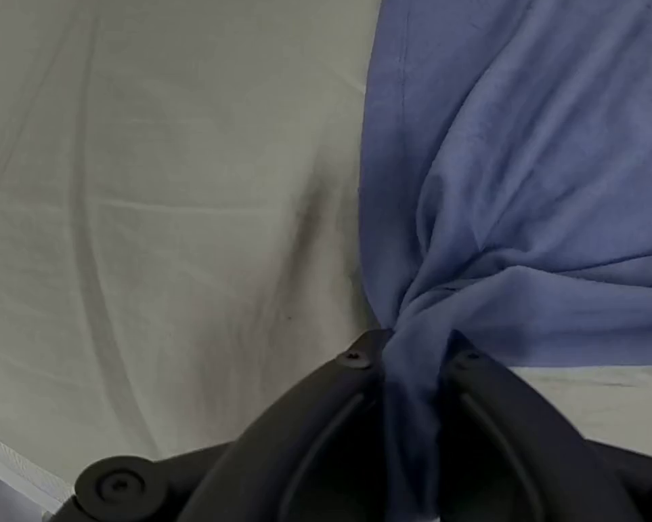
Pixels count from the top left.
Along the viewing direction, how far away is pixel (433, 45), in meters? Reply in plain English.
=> Roughly 0.191 meters.
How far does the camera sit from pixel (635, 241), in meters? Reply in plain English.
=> The depth is 0.147 meters.
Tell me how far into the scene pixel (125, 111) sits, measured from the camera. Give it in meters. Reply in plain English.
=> About 0.197 meters.
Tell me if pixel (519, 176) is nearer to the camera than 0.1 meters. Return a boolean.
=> false
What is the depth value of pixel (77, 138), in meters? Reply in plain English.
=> Roughly 0.194 meters.
